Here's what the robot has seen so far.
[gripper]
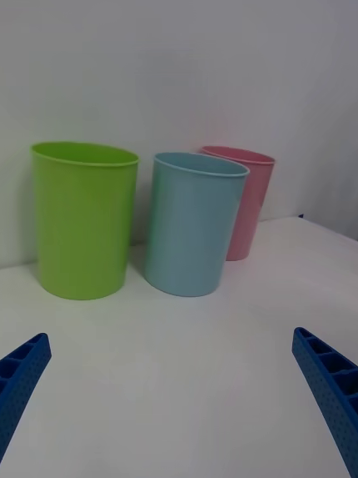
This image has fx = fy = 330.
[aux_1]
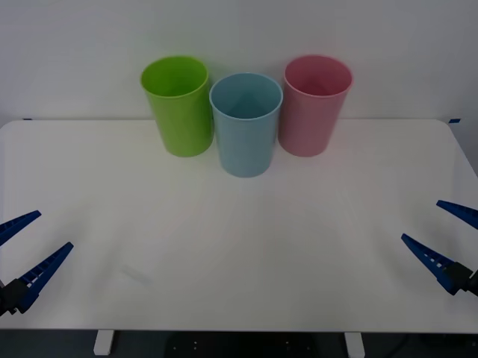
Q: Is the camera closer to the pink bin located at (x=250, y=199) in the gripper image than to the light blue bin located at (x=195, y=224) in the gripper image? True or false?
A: False
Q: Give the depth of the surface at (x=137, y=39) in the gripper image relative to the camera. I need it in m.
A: 0.531 m
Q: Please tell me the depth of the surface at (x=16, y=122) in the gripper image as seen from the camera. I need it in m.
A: 0.479 m
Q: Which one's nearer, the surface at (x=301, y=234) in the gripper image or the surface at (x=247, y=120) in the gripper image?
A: The surface at (x=247, y=120) in the gripper image
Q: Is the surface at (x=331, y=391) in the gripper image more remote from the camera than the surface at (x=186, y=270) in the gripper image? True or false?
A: False
